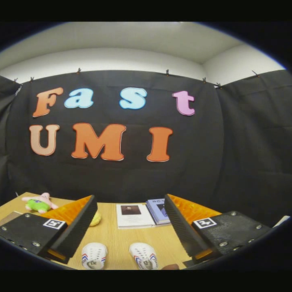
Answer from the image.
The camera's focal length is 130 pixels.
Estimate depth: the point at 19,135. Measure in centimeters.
~73.3 cm
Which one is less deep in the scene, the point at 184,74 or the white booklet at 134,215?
The white booklet at 134,215
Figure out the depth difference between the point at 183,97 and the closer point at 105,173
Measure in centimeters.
~19.4 cm
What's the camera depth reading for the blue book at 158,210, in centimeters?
~65.1 cm
